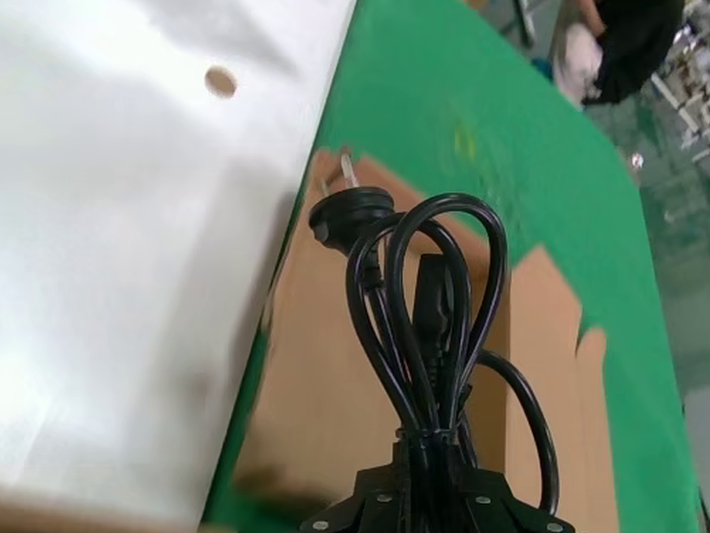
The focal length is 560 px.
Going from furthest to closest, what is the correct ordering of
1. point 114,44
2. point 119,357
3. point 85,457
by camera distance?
1. point 114,44
2. point 119,357
3. point 85,457

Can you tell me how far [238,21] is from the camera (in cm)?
49.3

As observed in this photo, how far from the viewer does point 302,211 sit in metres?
0.395

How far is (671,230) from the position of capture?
3353mm

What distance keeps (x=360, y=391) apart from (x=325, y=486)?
3.90 inches

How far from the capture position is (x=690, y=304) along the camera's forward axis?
307.0 cm

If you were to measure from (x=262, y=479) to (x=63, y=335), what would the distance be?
0.437 feet

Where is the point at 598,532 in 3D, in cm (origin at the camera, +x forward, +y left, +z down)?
(49.3, -22.3, 24.4)

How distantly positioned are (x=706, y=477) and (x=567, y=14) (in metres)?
1.918

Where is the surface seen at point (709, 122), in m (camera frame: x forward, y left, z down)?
(4.108, -2.752, -1.119)

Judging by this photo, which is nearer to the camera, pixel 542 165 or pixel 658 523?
pixel 658 523

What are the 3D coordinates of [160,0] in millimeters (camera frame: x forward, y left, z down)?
(447, 154, -212)

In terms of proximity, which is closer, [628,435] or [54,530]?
[54,530]

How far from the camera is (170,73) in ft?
1.394

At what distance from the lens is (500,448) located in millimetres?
405

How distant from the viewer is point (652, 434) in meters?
0.631

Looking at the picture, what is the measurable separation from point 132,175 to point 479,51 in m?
0.551

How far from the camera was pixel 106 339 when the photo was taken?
0.322 meters

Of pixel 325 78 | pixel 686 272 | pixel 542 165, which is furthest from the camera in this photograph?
pixel 686 272

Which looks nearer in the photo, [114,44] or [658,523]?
[114,44]

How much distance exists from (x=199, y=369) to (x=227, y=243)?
0.093 m

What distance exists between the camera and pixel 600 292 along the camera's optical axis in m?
0.691

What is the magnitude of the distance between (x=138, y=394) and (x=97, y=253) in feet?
0.288
